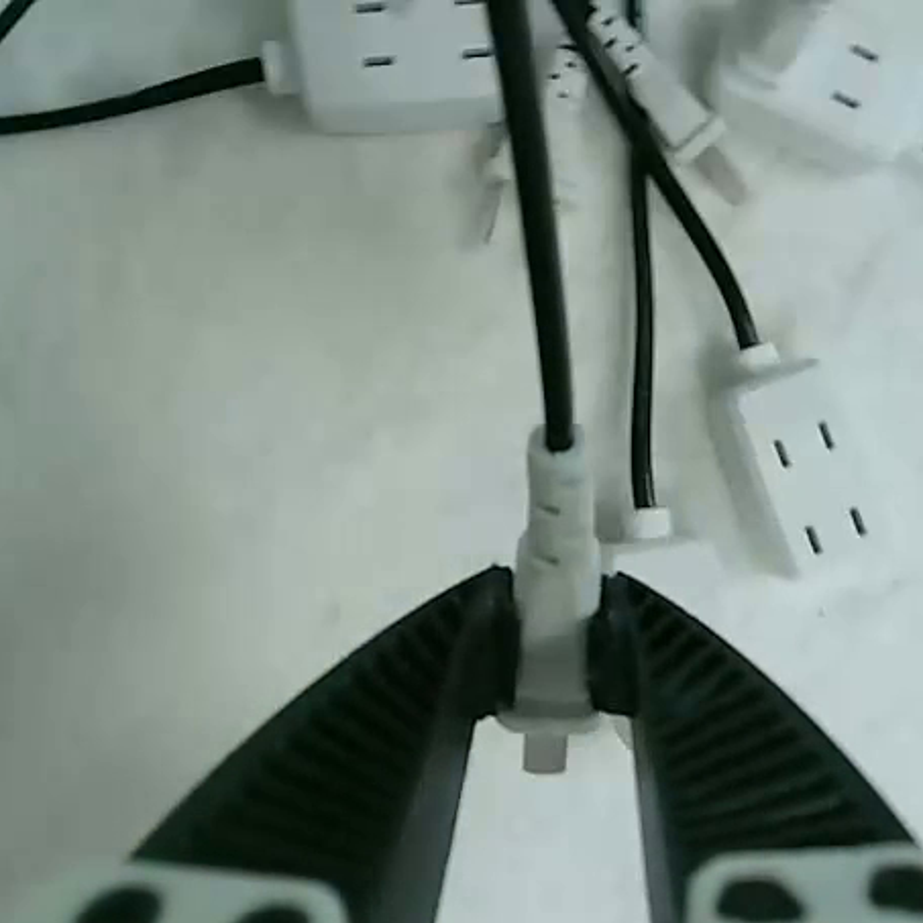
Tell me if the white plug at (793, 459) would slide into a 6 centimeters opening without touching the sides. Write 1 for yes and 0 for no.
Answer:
1
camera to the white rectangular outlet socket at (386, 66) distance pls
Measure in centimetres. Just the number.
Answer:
20.3
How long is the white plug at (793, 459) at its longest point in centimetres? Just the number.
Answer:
5.5
